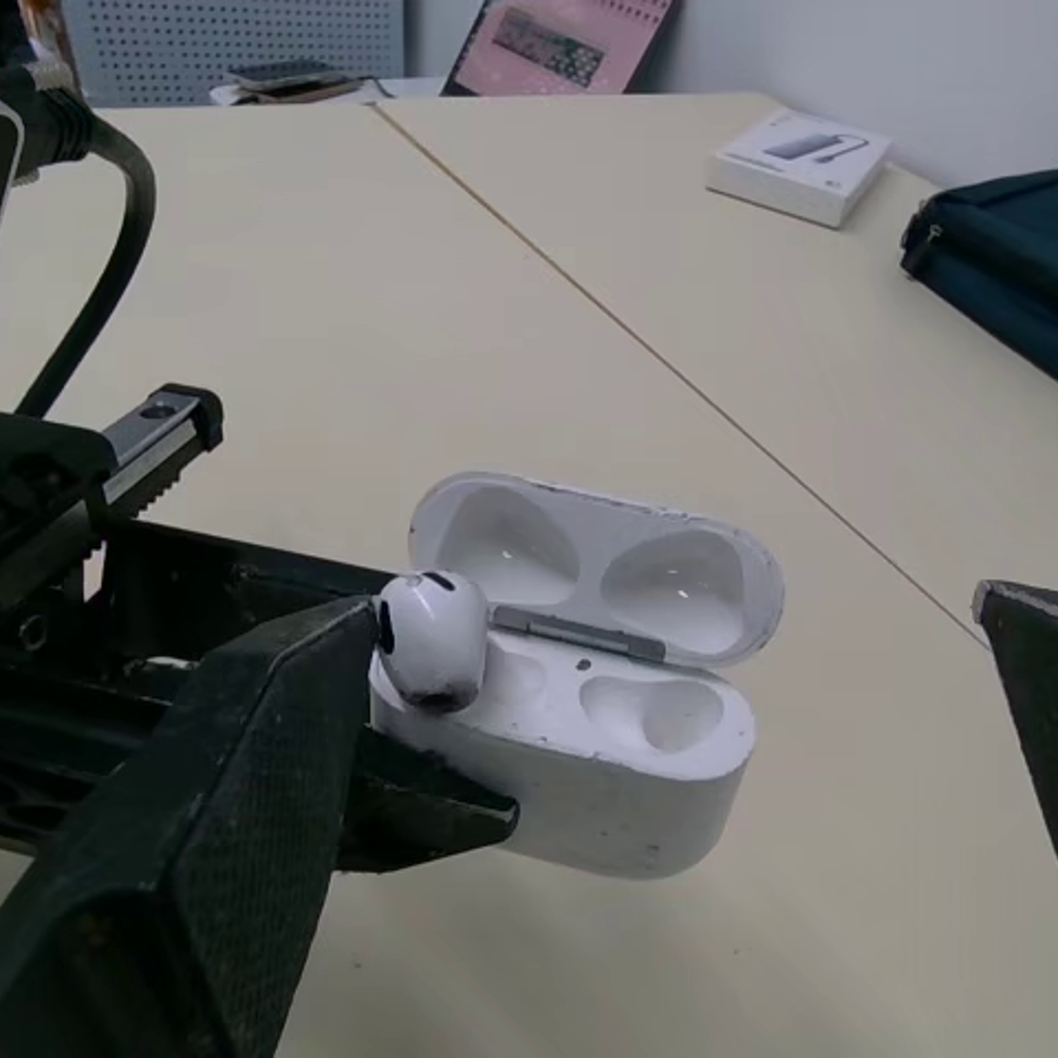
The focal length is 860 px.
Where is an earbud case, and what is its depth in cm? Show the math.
Position in the image: (602, 721)
Edges: (530, 853), (609, 498)
Apparent size = sqrt((609 - 530)^2 + (853 - 498)^2) = 364 px
Real size: about 5.0 cm
Depth = focal length * real size / apparent size = 860 * 5.0 / 364 = 11.8 cm
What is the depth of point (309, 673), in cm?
7.9
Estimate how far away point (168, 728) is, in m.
0.067
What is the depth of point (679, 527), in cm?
12.0
